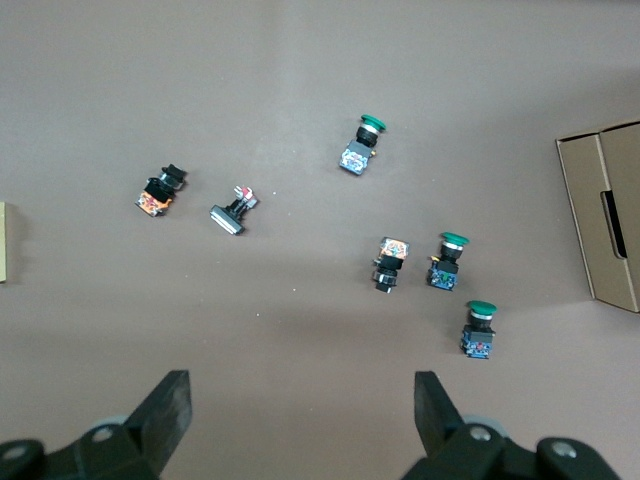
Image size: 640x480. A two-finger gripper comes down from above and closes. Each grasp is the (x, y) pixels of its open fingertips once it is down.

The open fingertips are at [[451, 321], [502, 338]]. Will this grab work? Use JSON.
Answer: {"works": true}

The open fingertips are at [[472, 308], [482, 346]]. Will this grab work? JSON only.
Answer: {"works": false, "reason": "too_narrow"}

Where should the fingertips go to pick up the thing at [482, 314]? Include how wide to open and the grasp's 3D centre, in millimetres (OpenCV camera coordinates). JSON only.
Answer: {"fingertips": [[457, 324], [497, 330]], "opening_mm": 59, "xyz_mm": [228, 127, 568]}

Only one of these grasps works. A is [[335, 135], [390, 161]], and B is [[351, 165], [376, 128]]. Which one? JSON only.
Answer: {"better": "A", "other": "too_narrow"}

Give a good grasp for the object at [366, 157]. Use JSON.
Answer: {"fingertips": [[346, 133], [381, 160]]}

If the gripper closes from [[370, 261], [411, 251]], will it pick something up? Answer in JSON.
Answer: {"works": true}

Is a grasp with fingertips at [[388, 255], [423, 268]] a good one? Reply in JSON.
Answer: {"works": false, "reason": "finger_hits_object"}

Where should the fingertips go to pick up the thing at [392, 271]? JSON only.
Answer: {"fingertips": [[369, 258], [404, 270]]}

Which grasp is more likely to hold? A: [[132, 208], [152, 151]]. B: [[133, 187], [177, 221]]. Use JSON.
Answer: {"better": "B", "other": "slips"}

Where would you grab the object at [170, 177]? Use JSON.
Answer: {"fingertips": [[153, 217], [174, 160]]}

